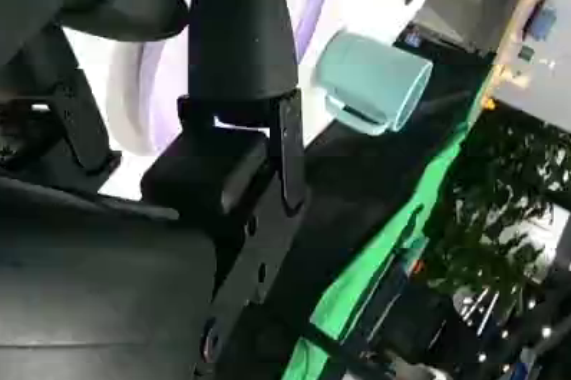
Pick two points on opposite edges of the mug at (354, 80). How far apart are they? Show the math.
Actual size ≈ 11.2 cm
Opposite edges: (316, 65), (416, 105)
Apparent size = sqrt((416 - 316)^2 + (105 - 65)^2) = 108 px
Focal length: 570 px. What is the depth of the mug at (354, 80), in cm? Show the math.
Depth = focal length * actual size / apparent size = 570 * 11.2 / 108 = 59.1 cm
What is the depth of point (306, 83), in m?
0.563
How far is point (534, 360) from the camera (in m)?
4.101
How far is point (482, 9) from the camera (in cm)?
221.3
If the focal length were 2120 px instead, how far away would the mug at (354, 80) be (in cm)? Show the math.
Depth = focal length * actual size / apparent size = 2120 * 11.2 / 108 = 219.9 cm
